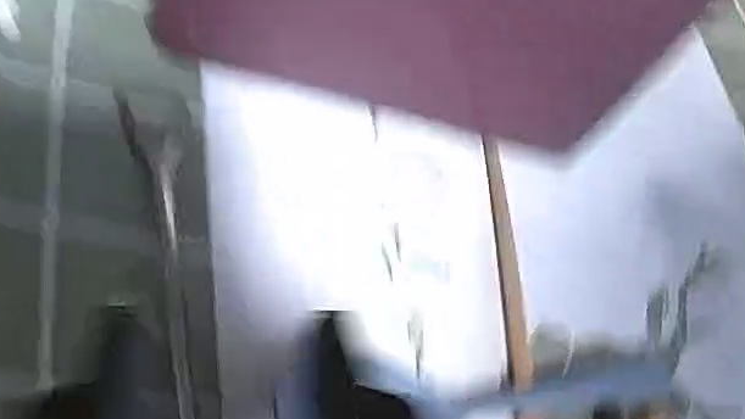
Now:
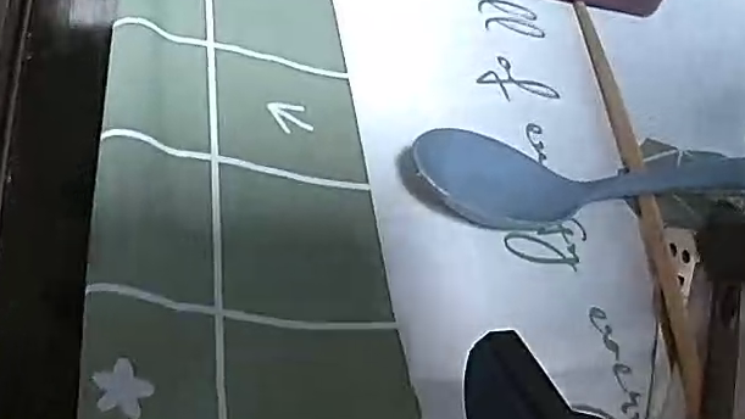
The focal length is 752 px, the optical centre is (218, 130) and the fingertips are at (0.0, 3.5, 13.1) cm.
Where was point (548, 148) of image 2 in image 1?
[428, 346]
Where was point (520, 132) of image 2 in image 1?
[399, 323]
